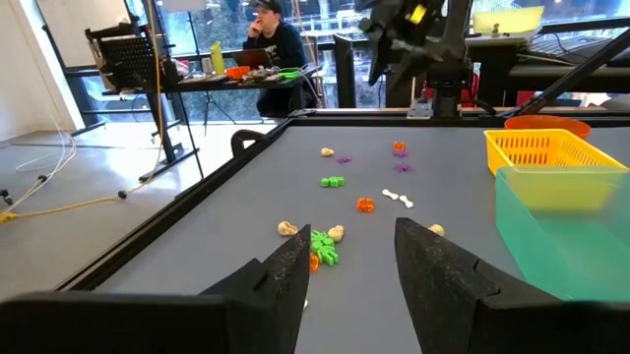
- Say the depth of pixel x=289, y=175. Report lengths in cm.
= 54.1
- Along the viewing direction, how far away is pixel x=44, y=79 (cm)?
= 383.1
- Tell me how far into the scene pixel x=606, y=132 sits, measured from the camera. Report lengths in cm.
= 58.2
- Pixel x=78, y=257 and pixel x=135, y=278: which one is nearer to the camera?
= pixel x=135, y=278
- Of the two, pixel x=504, y=75 and pixel x=313, y=55, which is closest to the camera?
= pixel x=504, y=75
- how far is it pixel x=135, y=278 to pixel x=44, y=79
Report lengths in cm.
= 487.1
